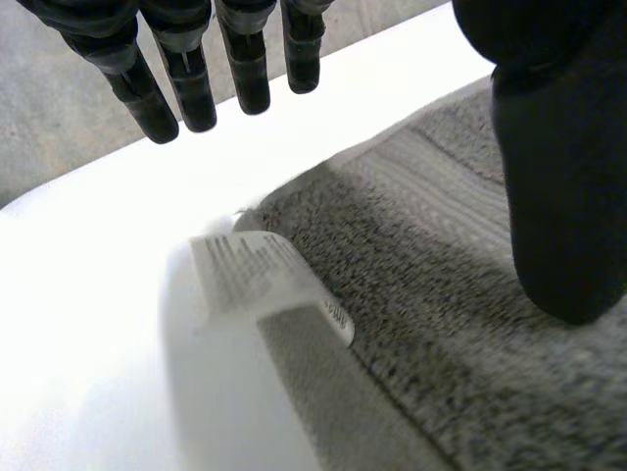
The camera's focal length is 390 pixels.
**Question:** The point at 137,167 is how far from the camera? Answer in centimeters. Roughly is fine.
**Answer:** roughly 43 cm

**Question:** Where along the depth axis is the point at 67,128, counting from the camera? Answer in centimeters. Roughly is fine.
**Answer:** roughly 49 cm

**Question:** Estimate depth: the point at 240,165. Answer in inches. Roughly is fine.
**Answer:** roughly 14 in

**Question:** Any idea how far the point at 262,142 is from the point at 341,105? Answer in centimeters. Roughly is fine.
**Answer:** roughly 9 cm

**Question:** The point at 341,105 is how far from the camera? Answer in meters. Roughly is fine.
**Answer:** roughly 0.40 m

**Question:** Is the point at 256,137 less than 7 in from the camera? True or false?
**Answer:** false

